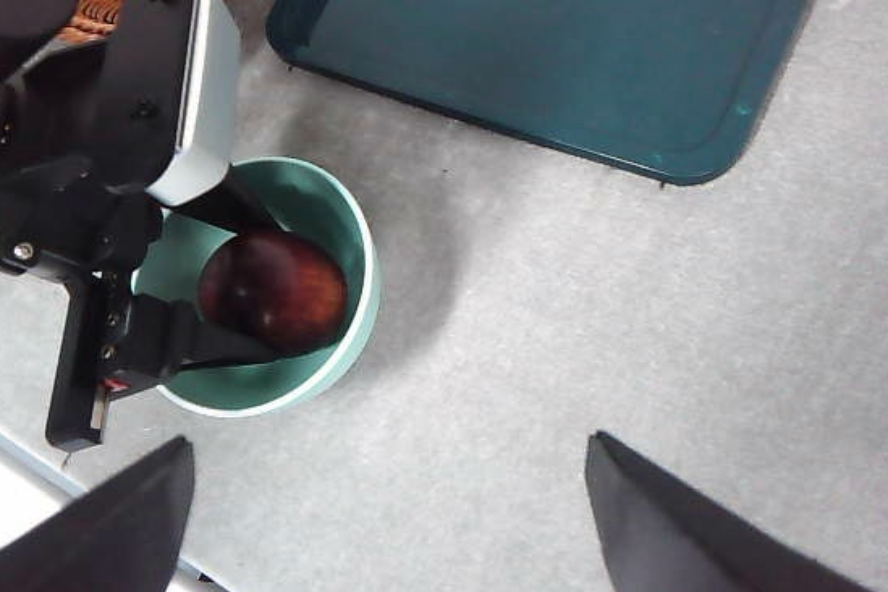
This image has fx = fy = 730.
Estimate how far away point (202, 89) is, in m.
0.22
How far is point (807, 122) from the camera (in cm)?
32.2
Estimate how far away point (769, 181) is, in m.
0.32
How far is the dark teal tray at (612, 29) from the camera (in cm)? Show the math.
True size ≈ 26.8 cm
Edge pixels: (270, 40), (791, 40)
Apparent size = 791 - 270 = 521 px
Depth = focal length * true size / apparent size = 730 * 26.8 / 521 = 37.6 cm
